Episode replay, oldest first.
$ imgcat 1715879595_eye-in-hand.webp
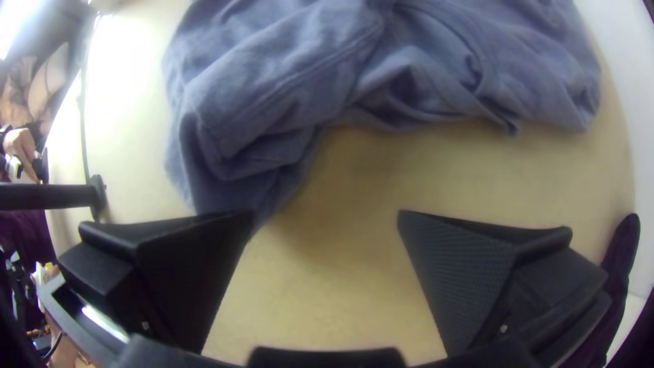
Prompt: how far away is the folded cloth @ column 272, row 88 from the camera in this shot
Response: 0.114 meters.

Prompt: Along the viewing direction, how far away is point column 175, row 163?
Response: 0.110 meters.

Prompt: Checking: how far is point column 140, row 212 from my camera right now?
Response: 0.171 meters.

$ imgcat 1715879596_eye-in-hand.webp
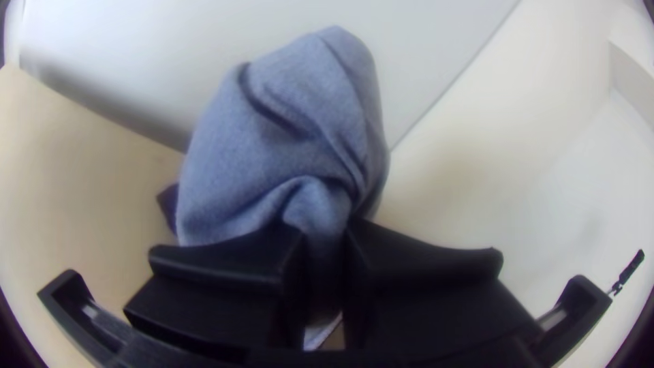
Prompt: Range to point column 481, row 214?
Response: 0.440 meters.

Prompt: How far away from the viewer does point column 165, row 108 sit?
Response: 0.542 meters.

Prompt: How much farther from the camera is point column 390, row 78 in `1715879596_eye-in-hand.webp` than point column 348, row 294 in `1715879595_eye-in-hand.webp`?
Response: 0.411 meters.

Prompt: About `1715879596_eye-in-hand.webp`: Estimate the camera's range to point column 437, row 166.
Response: 0.582 meters.

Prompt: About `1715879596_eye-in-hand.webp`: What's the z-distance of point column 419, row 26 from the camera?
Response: 0.461 meters.

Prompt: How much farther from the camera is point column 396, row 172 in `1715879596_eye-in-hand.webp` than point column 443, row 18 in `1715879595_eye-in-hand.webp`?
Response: 0.572 meters.

